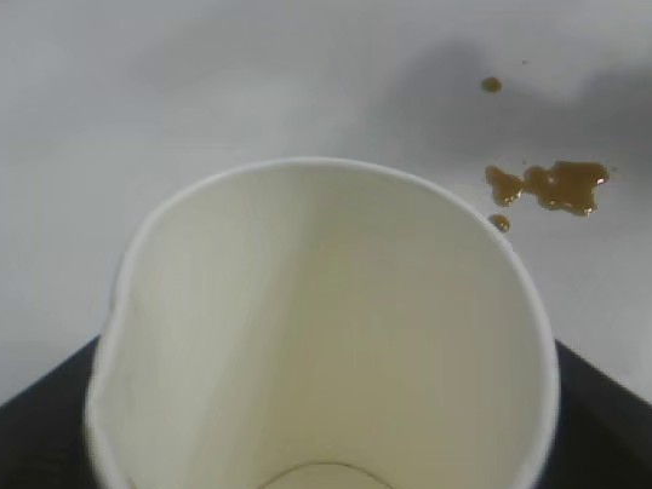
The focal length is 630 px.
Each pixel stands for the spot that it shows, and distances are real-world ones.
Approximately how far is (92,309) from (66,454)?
0.15 meters

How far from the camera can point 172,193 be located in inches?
10.00

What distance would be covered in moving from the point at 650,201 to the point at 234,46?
0.636 ft

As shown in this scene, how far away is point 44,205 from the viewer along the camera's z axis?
0.25 m

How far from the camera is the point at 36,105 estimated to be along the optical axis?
278mm

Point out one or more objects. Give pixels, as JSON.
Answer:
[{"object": "cup", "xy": [331, 293]}]

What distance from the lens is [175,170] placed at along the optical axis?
26.0 centimetres

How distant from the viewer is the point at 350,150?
26.3cm

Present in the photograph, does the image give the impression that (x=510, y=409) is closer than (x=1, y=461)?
No

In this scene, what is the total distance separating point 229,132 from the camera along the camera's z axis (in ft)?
0.88

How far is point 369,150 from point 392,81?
4.1cm

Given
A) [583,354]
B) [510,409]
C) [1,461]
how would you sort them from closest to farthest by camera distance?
[1,461] → [510,409] → [583,354]

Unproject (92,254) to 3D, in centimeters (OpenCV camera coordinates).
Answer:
(-9.0, 0.4, 24.1)

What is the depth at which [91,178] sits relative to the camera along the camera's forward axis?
0.26m

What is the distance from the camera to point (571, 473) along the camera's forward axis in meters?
0.09

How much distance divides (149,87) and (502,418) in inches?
8.90

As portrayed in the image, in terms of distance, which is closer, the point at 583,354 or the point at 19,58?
the point at 583,354

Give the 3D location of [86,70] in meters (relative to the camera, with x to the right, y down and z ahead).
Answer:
(-0.111, -0.081, 0.289)
